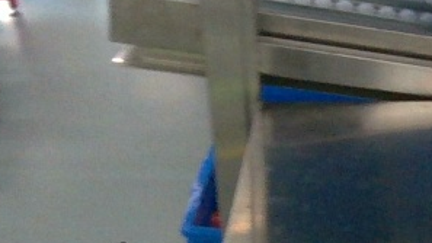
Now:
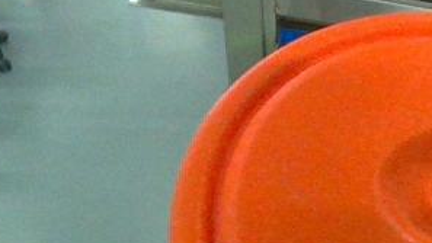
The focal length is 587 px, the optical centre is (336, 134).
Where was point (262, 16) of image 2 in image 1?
[245, 74]
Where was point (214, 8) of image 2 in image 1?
[197, 66]
